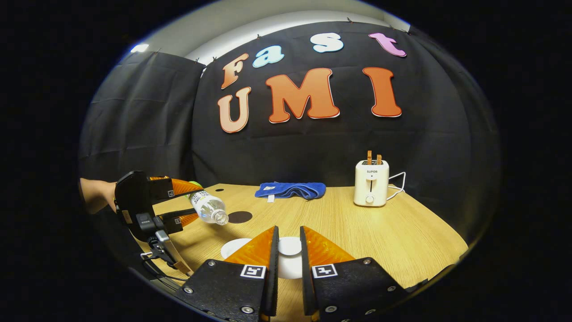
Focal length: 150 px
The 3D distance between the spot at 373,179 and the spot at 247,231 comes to 41.2 cm.
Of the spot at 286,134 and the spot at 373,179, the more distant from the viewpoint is the spot at 286,134.
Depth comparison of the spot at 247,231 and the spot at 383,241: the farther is the spot at 247,231.
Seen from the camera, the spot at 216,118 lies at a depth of 84.3 cm.
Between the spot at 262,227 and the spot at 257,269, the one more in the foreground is the spot at 257,269.
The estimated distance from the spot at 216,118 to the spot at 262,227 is 84.8 cm.
